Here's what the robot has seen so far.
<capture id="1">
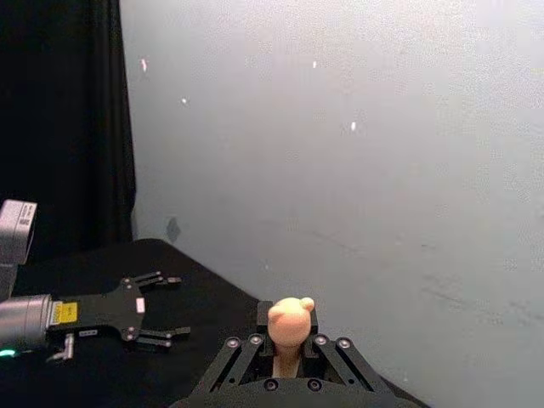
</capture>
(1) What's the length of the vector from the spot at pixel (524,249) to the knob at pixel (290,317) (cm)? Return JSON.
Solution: {"result_cm": 35.3}
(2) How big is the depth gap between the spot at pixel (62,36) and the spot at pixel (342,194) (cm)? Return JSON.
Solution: {"result_cm": 33.4}
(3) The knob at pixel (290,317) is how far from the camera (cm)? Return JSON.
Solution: {"result_cm": 13.3}
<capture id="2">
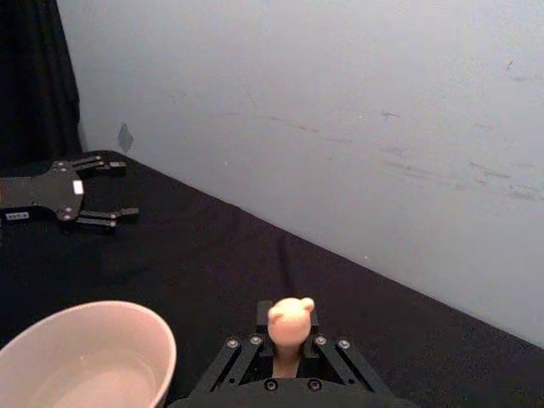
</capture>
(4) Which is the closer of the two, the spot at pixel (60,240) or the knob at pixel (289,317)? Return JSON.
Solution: {"result": "knob at pixel (289,317)"}
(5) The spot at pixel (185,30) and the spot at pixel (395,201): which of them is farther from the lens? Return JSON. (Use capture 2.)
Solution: {"result": "spot at pixel (185,30)"}
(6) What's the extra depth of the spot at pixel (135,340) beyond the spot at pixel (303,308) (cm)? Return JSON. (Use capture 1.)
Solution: {"result_cm": 23.1}
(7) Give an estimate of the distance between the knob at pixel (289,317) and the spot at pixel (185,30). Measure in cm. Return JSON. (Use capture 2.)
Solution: {"result_cm": 57.6}
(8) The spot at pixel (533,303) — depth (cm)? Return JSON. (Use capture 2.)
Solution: {"result_cm": 37.9}
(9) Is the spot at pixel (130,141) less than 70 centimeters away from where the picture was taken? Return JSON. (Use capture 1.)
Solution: {"result": false}
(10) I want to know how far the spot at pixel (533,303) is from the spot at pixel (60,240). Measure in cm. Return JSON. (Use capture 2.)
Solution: {"result_cm": 63.3}
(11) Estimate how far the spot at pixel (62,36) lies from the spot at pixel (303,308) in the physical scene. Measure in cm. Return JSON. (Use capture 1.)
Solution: {"result_cm": 100.7}
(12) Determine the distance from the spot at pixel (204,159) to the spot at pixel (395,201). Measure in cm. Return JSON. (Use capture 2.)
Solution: {"result_cm": 37.3}
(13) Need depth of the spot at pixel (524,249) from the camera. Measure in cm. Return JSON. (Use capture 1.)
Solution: {"result_cm": 36.1}
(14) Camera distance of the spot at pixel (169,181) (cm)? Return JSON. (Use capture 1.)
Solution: {"result_cm": 85.8}
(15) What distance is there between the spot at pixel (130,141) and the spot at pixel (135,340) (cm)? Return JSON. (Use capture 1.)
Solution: {"result_cm": 72.4}
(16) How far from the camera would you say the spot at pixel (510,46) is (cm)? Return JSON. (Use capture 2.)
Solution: {"result_cm": 31.7}
